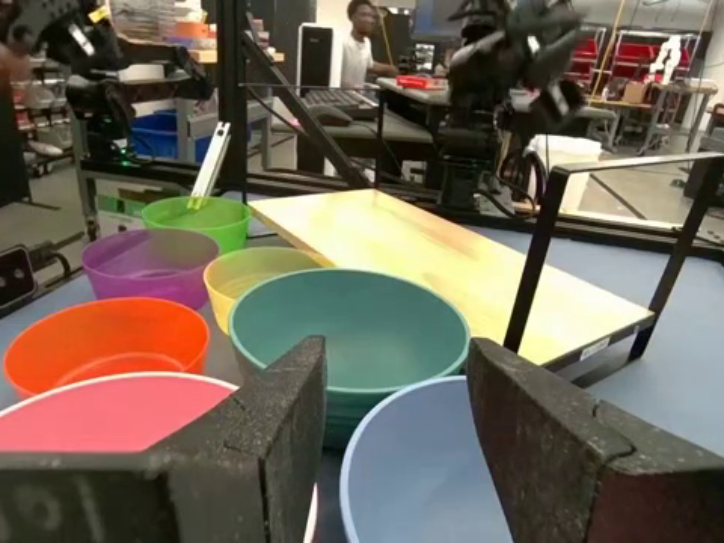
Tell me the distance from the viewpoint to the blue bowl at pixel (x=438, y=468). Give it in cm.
about 28 centimetres
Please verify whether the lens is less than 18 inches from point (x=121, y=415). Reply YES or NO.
YES
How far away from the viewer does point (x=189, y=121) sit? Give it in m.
about 2.25 metres
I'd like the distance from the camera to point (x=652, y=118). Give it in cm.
about 376 centimetres
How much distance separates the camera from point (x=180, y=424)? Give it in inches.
about 9 inches
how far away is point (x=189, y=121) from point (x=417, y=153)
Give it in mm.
about 1609 millimetres
